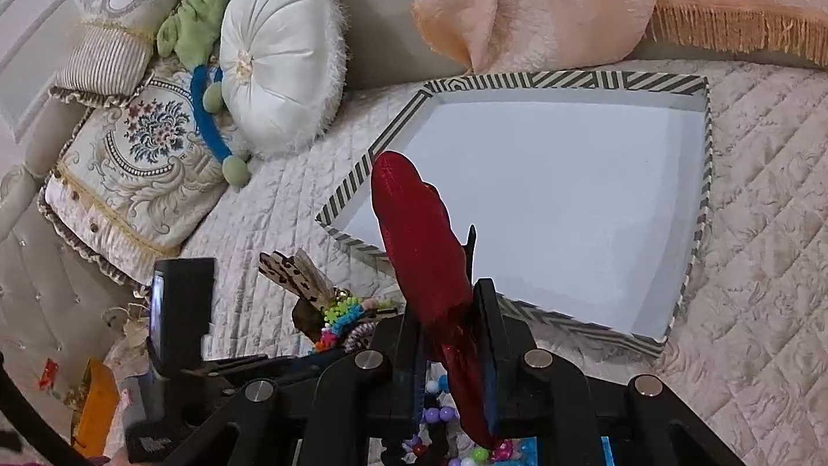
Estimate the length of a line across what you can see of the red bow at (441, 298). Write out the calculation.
Physical span ≈ 1.8 cm
Endpoints: (412, 310), (471, 287)
Apparent span = √((471 − 412)² + (310 − 287)²) = 63 px
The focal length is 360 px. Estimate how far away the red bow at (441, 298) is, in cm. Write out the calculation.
Distance from the camera = focal length × physical span ÷ apparent span = 360 × 1.8 ÷ 63 = 10.3 cm
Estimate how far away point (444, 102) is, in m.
0.447
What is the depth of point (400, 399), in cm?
6.9
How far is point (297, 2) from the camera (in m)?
0.478
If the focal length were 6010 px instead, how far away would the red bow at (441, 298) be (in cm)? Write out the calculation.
Distance from the camera = focal length × physical span ÷ apparent span = 6010 × 1.8 ÷ 63 = 171.7 cm
